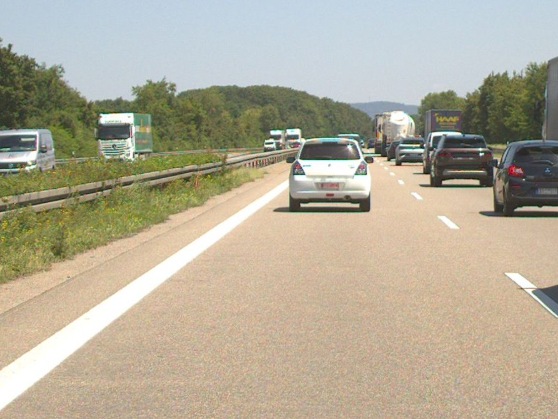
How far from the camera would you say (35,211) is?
28.3m

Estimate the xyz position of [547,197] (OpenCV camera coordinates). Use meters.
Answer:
(5.09, -0.23, 40.59)

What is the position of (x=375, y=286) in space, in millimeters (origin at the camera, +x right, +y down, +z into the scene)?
(931, 734, 20582)

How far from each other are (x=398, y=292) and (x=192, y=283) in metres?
2.28

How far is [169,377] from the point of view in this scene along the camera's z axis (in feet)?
43.2

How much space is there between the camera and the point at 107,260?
82.2 feet

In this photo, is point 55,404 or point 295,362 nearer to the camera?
point 55,404

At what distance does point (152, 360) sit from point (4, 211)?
12.9 meters

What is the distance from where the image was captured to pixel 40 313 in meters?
17.8

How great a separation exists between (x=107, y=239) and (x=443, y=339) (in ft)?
45.0

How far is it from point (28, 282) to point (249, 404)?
32.7 feet

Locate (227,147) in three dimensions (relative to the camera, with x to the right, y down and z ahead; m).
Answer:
(-1.73, -2.07, 72.01)

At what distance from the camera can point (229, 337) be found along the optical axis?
15859 mm

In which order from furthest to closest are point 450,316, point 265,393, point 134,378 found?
1. point 450,316
2. point 134,378
3. point 265,393

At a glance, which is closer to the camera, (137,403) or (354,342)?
(137,403)

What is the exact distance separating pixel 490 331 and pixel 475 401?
4.19m

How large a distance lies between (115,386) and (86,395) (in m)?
0.61

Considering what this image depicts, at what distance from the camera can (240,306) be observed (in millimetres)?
18547

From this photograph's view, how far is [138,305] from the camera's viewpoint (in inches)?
743

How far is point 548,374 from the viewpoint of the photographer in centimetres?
1327

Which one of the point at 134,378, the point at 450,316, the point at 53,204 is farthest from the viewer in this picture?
the point at 53,204

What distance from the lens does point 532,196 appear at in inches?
1591
